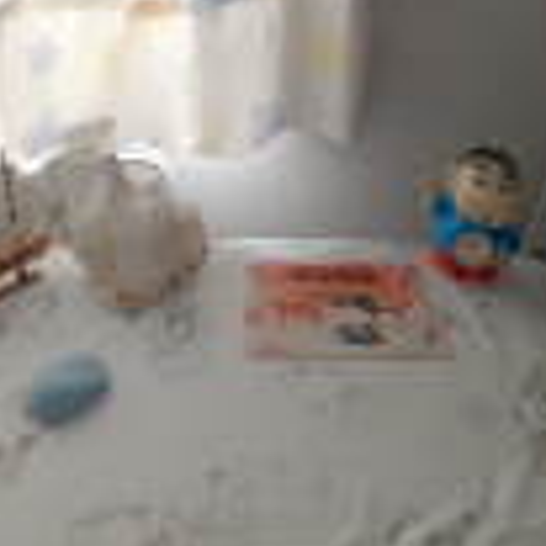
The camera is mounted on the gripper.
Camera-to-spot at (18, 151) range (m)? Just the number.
0.752
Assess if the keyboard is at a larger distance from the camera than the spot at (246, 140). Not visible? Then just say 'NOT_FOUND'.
NOT_FOUND
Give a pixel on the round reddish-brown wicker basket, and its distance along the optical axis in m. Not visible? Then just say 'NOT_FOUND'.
NOT_FOUND
